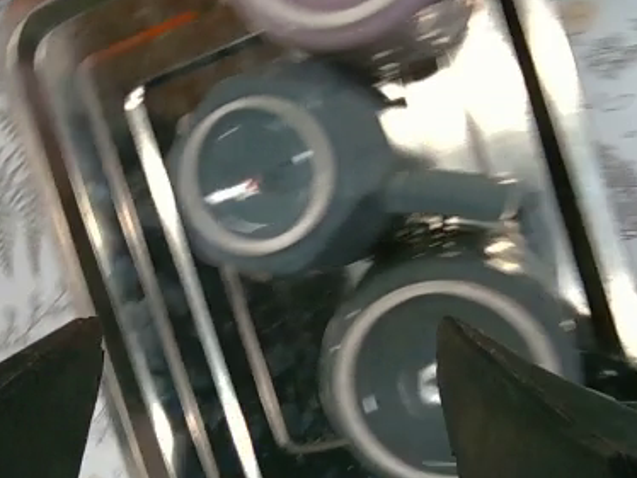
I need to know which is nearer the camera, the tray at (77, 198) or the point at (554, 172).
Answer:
point at (554, 172)
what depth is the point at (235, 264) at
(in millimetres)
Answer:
209
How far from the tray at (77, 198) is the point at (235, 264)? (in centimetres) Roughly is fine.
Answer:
17
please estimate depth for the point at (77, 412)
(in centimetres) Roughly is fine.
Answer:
13
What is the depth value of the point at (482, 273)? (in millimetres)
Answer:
216
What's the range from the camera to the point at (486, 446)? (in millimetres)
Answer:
116
